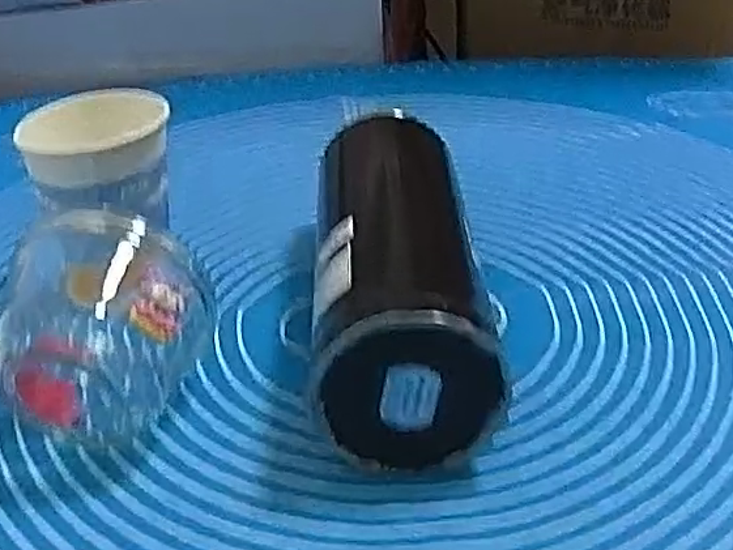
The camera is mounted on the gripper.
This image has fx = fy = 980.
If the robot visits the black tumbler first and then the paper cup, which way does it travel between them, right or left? left
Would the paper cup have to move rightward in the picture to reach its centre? yes
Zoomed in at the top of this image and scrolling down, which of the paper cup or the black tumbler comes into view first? the paper cup
